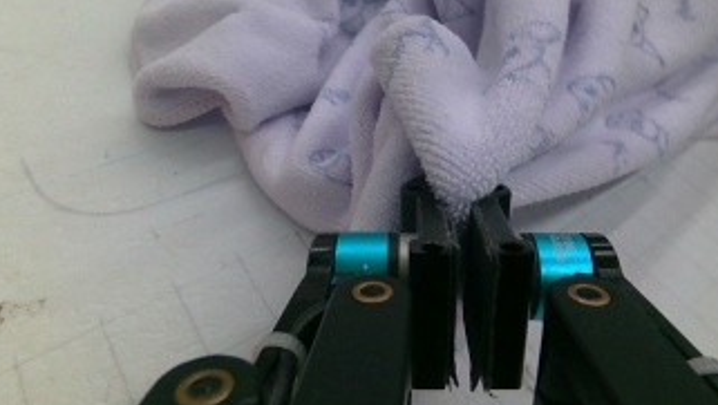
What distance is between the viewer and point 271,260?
0.153 meters

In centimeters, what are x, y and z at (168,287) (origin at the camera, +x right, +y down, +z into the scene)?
(-5.4, 2.4, 14.5)

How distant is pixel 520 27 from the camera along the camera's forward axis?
0.110 meters

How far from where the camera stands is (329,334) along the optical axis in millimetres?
63

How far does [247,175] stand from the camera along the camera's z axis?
174 mm

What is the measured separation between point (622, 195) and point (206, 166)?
16.2 cm

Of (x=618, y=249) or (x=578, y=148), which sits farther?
(x=618, y=249)

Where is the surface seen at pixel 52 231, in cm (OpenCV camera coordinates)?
(-9.1, 0.9, 15.2)

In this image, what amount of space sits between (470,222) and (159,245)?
0.338ft

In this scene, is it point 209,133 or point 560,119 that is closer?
point 560,119

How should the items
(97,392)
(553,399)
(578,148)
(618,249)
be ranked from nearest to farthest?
(553,399) → (97,392) → (578,148) → (618,249)

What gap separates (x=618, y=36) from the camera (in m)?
0.141

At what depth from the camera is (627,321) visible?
62 mm

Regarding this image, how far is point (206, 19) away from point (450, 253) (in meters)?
0.139

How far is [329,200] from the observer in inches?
5.49

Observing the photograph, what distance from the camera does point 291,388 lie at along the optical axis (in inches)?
2.48

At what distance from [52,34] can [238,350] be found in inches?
6.41

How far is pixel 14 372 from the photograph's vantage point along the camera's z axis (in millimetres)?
127

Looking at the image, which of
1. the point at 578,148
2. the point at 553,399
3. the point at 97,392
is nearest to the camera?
the point at 553,399

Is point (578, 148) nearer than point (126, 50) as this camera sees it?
Yes

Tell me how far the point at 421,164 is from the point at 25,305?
0.380ft

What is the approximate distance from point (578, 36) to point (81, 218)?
164 mm

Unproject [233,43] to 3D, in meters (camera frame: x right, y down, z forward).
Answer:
(-0.040, -0.052, 0.160)
